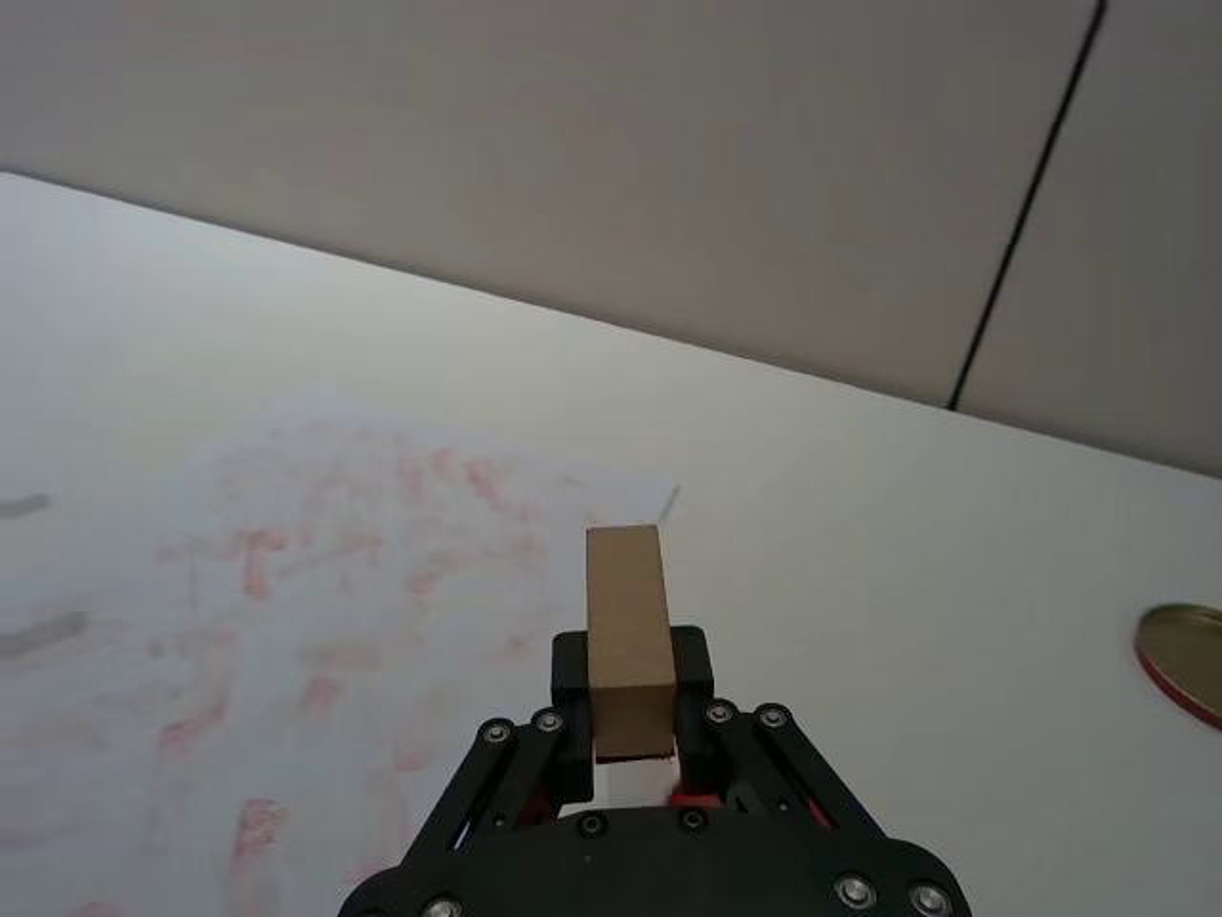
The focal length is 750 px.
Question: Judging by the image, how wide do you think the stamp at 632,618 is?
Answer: 17 millimetres

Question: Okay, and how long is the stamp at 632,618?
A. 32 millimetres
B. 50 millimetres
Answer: B

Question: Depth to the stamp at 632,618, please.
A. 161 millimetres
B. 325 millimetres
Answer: A

